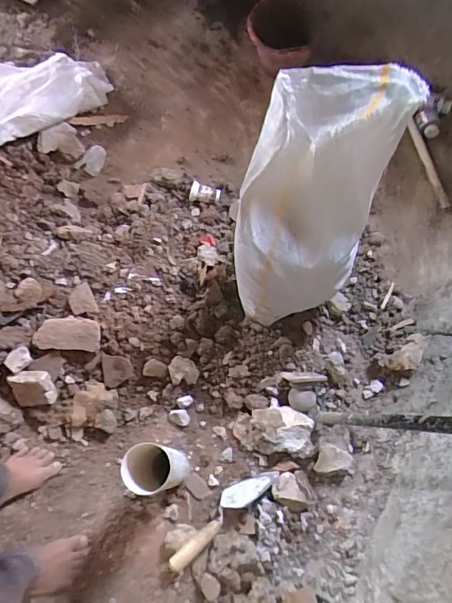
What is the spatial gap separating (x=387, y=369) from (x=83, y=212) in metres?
0.897

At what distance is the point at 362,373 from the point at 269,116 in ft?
2.207

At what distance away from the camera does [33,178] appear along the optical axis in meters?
1.246

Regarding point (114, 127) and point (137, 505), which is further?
point (114, 127)

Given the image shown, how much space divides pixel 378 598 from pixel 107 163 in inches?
47.48

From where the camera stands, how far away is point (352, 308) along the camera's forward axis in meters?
1.125

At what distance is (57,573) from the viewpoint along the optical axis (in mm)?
918

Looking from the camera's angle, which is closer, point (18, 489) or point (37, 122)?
point (18, 489)

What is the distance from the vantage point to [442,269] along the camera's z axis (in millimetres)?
1139

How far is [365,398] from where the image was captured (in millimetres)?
1090

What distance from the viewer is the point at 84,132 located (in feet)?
4.227

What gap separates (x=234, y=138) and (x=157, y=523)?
1024 millimetres

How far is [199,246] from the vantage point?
116.4 cm

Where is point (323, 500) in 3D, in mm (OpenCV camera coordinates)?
(224, 458, 1019)

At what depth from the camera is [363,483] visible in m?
1.014

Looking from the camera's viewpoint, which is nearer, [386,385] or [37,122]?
[386,385]

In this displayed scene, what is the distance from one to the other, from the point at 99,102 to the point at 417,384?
3.727 feet

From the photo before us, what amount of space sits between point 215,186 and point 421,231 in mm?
565

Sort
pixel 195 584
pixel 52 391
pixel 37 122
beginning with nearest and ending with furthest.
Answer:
pixel 195 584 < pixel 52 391 < pixel 37 122

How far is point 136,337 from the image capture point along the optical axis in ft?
3.557

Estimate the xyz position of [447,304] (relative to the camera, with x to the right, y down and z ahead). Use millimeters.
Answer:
(550, 8, 1103)

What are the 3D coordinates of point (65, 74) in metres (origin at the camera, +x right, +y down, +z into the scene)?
(-0.429, -0.609, 1.189)

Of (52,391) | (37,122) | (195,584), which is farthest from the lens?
(37,122)
